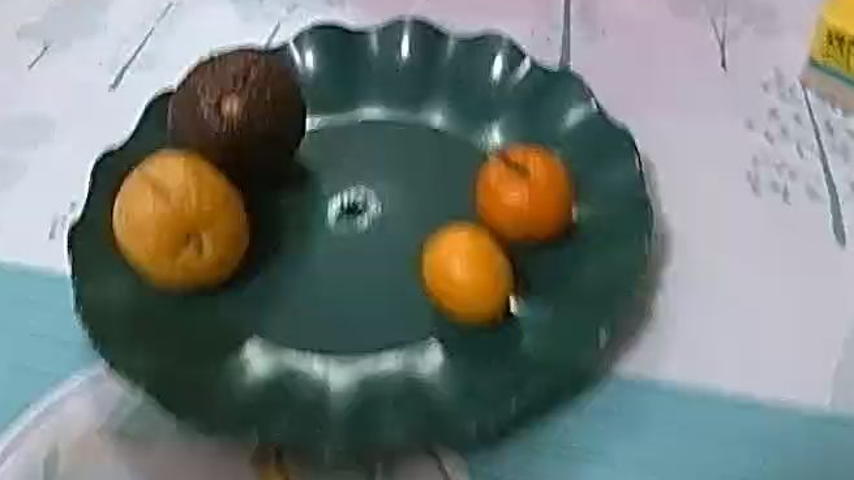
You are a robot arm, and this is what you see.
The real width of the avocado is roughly 55 millimetres.
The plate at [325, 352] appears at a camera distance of 300 millimetres.
